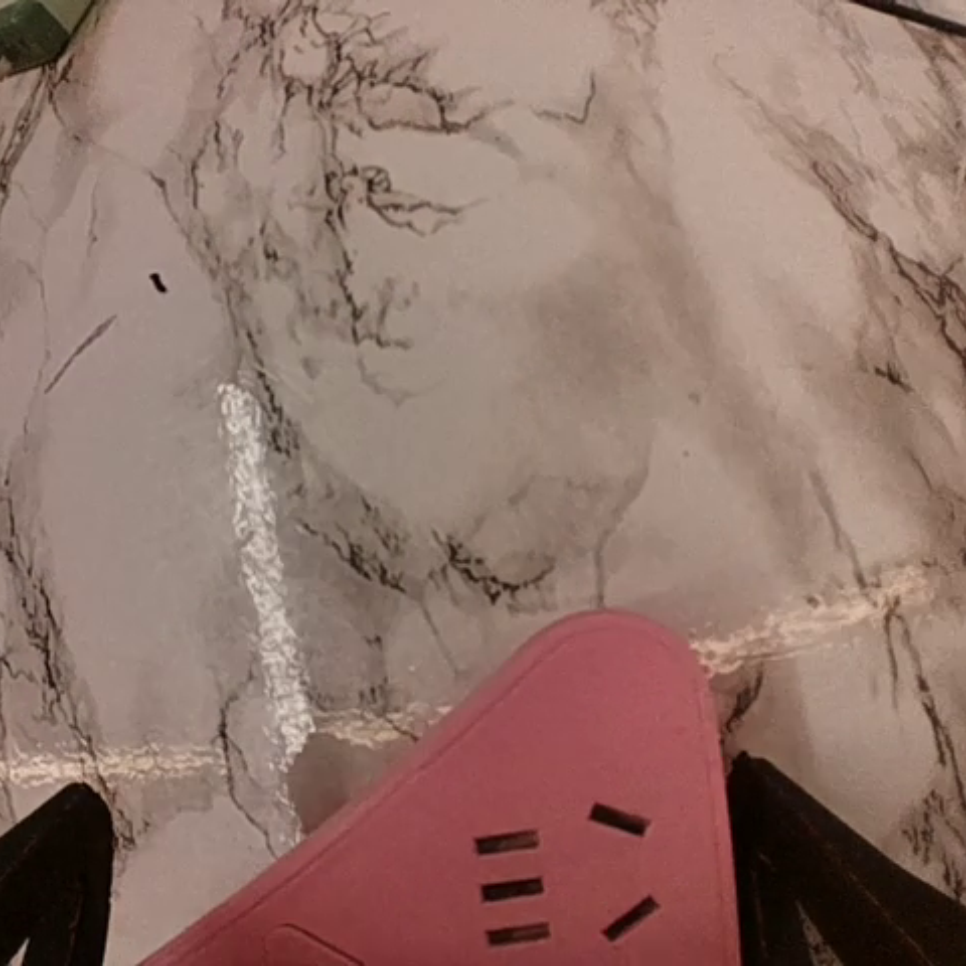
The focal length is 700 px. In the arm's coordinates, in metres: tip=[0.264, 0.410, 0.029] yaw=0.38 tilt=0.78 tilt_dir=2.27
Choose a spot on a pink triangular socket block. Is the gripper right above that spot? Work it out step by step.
Pink triangular socket block: at (550, 830)
Where the gripper would land: (406, 830)
Gap right in the picture ≈ 0.023 m
Gap up in the picture ≈ 0.003 m
Picture right, in the arm's axes = (cos(yaw), sin(yaw)) = (cos(0.38), sin(0.38)) = (0.929, 0.371)
Picture up, in the arm's axes = (-sin(yaw), cos(yaw)) = (-0.371, 0.929)
Move = gap right × picture right + gap up × picture up = 0.023 × (0.929, 0.371) + 0.003 × (-0.371, 0.929) = (0.020, 0.011) m
Target = tip + move = (0.264, 0.410) + (0.020, 0.011) = (0.284, 0.421) m
Distance to move = √(0.020² + 0.011²) = 0.023 m
Lined up (within 0.02 m)? 0.023 ≥ 0.02, so no
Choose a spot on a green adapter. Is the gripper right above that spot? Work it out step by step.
Green adapter: at (23, 35)
Where the gripper would land: (406, 830)
Gap right in the picture ≈ -0.146 m
Gap up in the picture ≈ 0.243 m
Picture right, in the arm's axes = (cos(yaw), sin(yaw)) = (cos(0.38), sin(0.38)) = (0.929, 0.371)
Picture up, in the arm's axes = (-sin(yaw), cos(yaw)) = (-0.371, 0.929)
Move = gap right × picture right + gap up × picture up = -0.146 × (0.929, 0.371) + 0.243 × (-0.371, 0.929) = (-0.226, 0.172) m
Target = tip + move = (0.264, 0.410) + (-0.226, 0.172) = (0.038, 0.582) m
Distance to move = √((-0.226)² + 0.172²) = 0.284 m
Lined up (within 0.02 m)? 0.284 ≥ 0.02, so no
